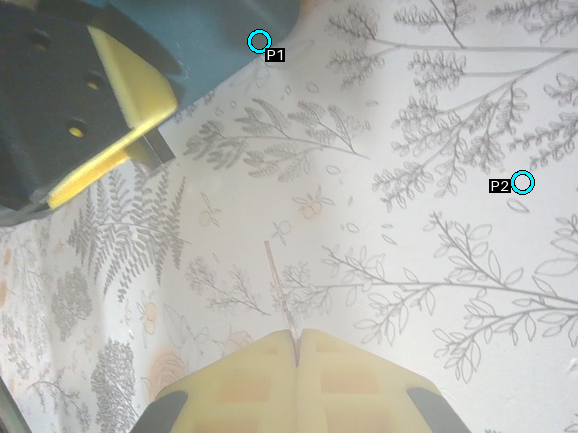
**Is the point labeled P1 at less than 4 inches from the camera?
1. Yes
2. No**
2.

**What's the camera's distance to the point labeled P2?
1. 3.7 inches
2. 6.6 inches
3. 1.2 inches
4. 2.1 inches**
1.

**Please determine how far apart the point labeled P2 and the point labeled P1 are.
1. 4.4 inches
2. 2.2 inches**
1.

